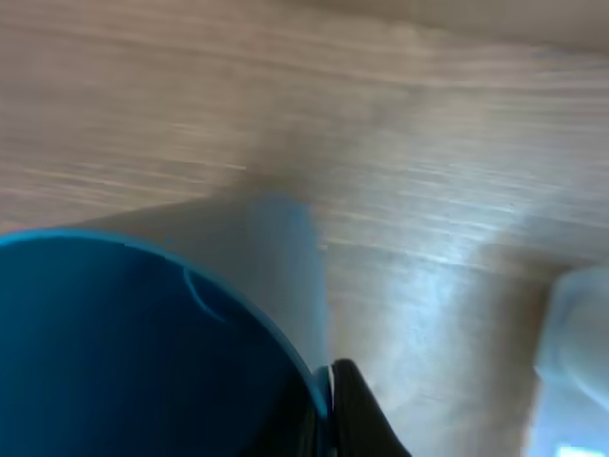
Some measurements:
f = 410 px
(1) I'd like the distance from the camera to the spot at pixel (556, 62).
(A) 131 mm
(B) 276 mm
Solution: (B)
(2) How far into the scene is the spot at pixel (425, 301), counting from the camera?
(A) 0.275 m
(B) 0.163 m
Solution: (A)
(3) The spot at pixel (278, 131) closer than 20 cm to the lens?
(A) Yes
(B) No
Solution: (B)
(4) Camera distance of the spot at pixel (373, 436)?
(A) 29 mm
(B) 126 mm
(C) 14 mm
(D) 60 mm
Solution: (D)
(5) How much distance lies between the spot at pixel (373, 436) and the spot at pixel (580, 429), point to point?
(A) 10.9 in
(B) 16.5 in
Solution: (A)
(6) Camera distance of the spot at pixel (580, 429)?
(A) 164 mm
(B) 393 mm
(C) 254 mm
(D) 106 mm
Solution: (C)
